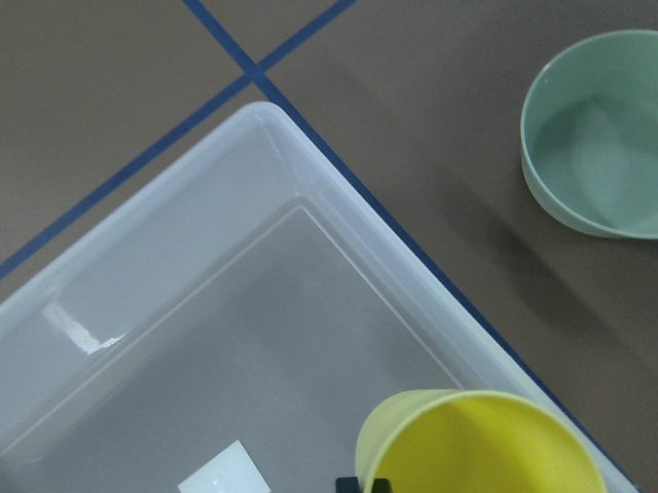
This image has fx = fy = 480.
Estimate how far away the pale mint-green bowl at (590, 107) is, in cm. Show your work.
Real size ≈ 11.0 cm
Edge pixels: (589, 39), (589, 233)
Apparent size = 233 − 39 = 194 px
Depth = focal length × real size ÷ apparent size = 480 × 11.0 ÷ 194 = 27.2 cm
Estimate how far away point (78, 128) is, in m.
0.337
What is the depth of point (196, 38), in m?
0.340
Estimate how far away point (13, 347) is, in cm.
23.8
